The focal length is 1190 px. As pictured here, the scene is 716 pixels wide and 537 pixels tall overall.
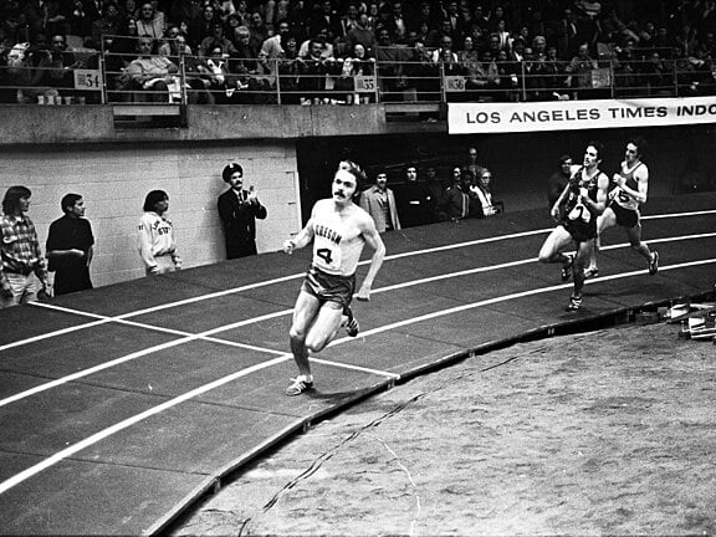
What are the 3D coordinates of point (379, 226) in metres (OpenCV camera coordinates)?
(0.35, -0.66, 18.94)

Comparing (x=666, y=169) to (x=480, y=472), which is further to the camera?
(x=666, y=169)

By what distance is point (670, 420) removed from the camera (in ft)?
34.8

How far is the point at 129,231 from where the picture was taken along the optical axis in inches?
682

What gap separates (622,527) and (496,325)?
6937 millimetres

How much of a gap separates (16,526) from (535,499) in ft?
12.0

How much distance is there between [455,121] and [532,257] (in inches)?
142

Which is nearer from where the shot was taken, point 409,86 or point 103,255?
point 103,255

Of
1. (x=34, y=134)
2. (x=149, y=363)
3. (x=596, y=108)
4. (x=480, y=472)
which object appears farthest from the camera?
(x=596, y=108)

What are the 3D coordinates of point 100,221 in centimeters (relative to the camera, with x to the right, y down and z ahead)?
(-368, -67, 1697)

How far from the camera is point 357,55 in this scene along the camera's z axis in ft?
65.0

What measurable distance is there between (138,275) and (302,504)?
368 inches

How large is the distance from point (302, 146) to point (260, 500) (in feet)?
40.5

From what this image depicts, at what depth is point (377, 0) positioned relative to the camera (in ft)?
71.5

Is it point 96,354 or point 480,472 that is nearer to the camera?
point 480,472

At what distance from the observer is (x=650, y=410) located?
1098 cm

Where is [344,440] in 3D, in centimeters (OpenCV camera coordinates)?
(-12, 152, 1049)

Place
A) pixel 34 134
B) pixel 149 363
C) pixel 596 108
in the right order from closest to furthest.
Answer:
pixel 149 363 → pixel 34 134 → pixel 596 108

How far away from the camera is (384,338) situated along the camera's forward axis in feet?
46.0

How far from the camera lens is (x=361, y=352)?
530 inches

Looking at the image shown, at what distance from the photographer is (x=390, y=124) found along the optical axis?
20261mm

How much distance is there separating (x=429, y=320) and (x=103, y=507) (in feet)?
22.8

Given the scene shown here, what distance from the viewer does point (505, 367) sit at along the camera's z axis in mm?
13032
